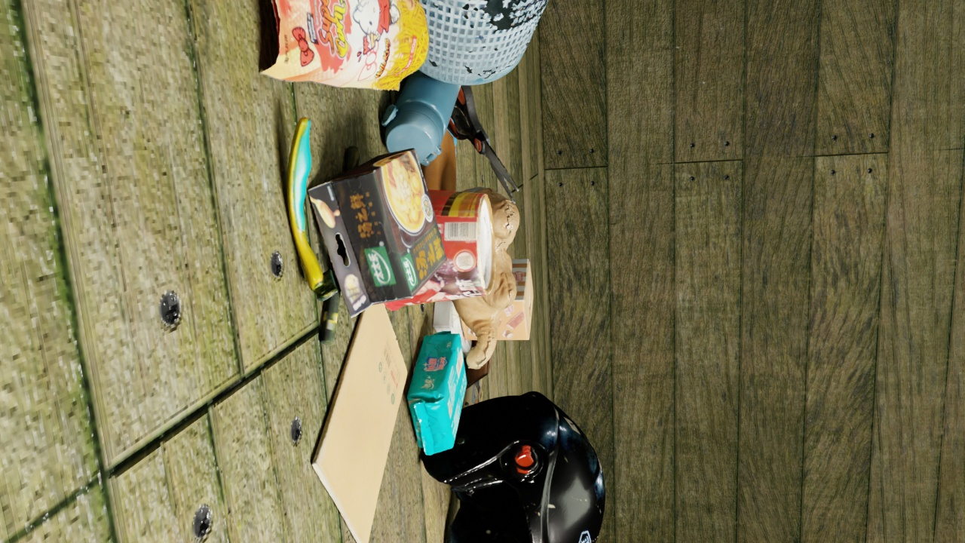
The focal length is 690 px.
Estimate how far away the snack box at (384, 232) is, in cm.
60.4
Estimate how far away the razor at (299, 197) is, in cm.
50.8
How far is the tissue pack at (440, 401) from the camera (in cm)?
83.7
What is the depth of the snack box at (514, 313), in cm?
99.2
